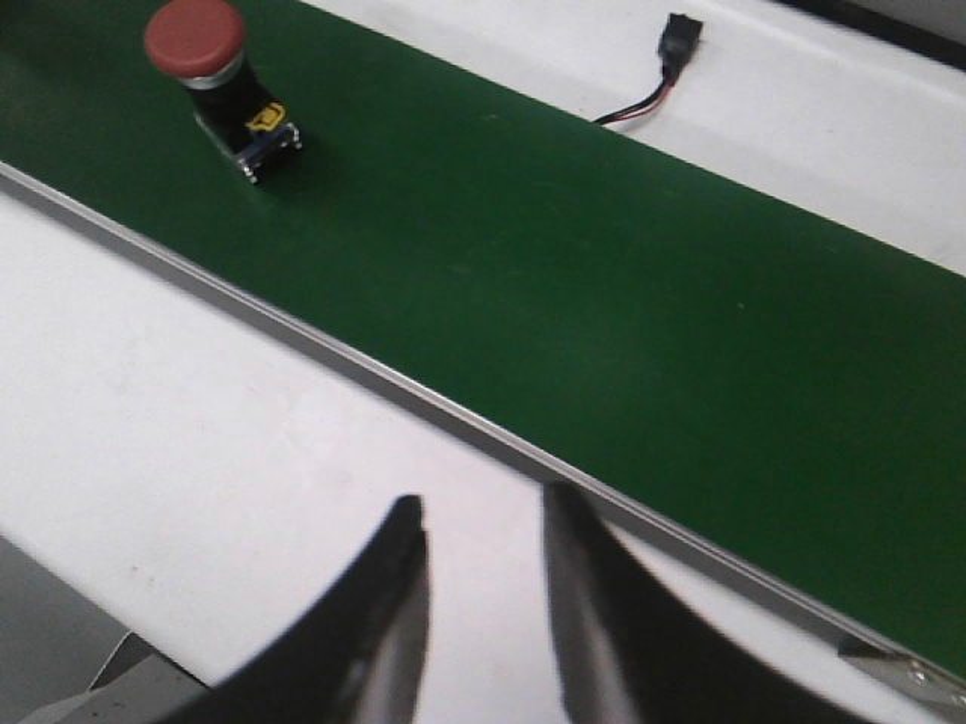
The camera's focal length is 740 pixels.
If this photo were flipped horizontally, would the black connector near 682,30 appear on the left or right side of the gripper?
left
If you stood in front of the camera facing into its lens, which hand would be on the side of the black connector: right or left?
left
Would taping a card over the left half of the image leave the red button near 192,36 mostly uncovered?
no
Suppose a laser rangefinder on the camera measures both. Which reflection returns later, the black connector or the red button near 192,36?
the black connector
